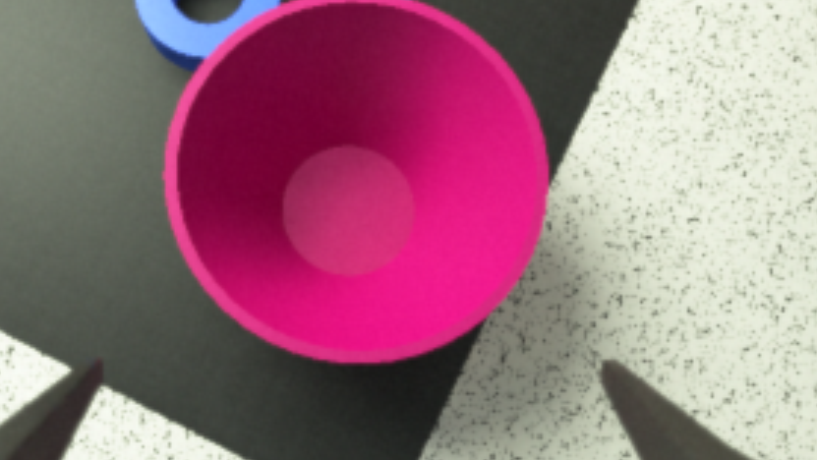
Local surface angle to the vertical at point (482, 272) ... 29°
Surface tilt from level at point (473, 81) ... 62°
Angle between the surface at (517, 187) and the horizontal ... 63°
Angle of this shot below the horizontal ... 76°
